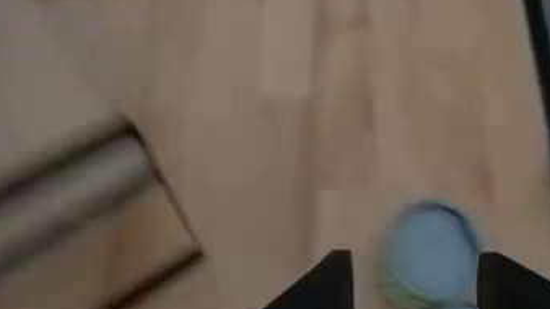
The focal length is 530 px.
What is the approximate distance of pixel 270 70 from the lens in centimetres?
42.7

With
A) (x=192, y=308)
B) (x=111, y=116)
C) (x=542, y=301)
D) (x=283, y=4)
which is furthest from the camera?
(x=283, y=4)

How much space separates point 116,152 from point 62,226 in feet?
0.124

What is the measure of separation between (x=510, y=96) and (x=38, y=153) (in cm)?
35.7

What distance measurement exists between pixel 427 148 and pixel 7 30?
0.279 m

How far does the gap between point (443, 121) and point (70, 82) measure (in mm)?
279

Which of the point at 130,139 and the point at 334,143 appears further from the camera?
the point at 334,143

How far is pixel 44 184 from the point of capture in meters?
0.211

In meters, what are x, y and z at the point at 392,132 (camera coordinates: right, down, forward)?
(0.093, -0.017, 0.407)

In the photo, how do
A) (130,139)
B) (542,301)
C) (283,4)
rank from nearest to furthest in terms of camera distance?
1. (542,301)
2. (130,139)
3. (283,4)

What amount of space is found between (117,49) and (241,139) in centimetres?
11.7

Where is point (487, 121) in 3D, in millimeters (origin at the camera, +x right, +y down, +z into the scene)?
(175, -28, 416)

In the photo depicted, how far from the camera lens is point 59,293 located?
1.161ft

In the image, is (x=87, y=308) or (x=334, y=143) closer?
(x=87, y=308)

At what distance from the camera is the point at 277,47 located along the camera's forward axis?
438mm

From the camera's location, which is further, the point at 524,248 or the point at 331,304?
the point at 524,248

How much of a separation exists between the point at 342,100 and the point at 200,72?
0.360 feet

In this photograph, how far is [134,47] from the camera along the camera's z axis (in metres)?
0.430

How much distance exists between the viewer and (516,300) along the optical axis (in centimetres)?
7.8

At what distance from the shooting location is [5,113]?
0.775 feet

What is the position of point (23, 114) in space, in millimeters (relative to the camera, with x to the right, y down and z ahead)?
(-99, -15, 236)

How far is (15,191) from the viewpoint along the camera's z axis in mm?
212

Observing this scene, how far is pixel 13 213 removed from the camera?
0.698 feet
